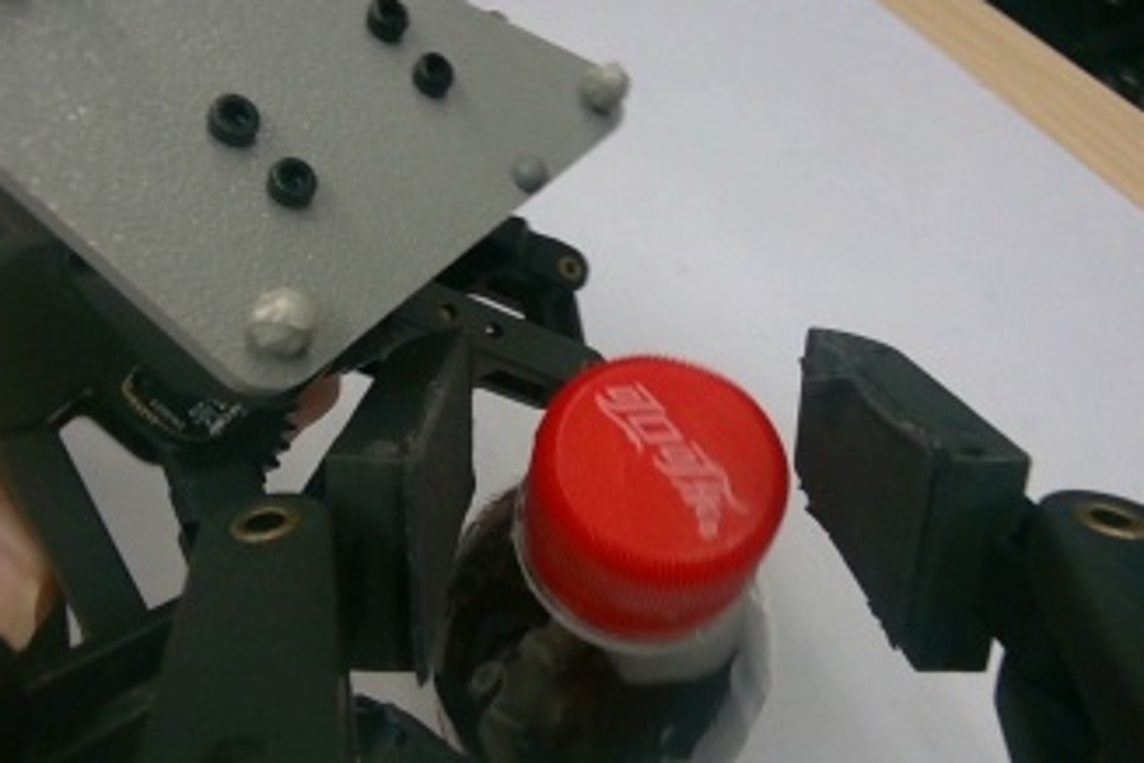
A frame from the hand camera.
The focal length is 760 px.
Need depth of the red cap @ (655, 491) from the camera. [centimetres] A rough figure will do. 8 centimetres
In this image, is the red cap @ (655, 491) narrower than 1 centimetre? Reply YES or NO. NO
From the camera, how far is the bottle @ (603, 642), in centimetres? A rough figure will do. 8 centimetres
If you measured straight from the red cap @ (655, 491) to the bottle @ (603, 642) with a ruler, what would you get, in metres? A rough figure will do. 0.02 metres
